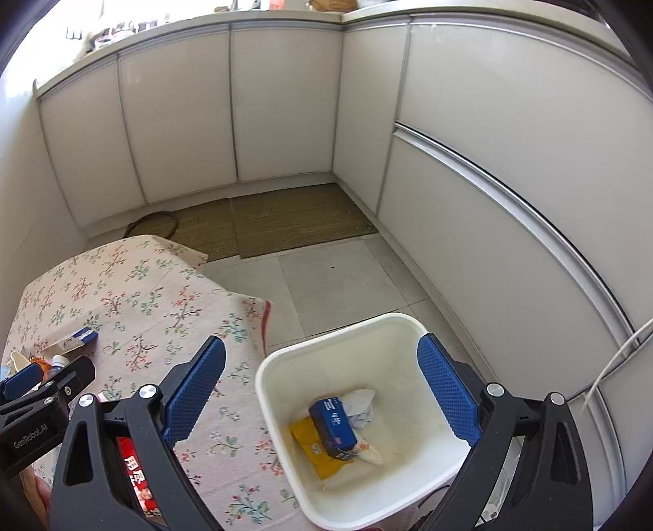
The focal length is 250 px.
The 3D distance between the spot at 236,63 and the spot at 336,387 comes to 967 millimeters.
The blue box at 333,425 and the spot at 144,231 sit about 962 millimeters from each other.
The spot at 229,319 lies at a distance from the spot at 300,227 of about 610 millimeters.
Measured in 3D, the distance from the spot at 358,63 to the spot at 397,75 is 221 millimeters.
Along the camera's viewing axis, the blue box at 333,425 is 388 millimeters out.
In this photo, of the spot at 229,319 and the spot at 358,63, the more distant one is the spot at 358,63.
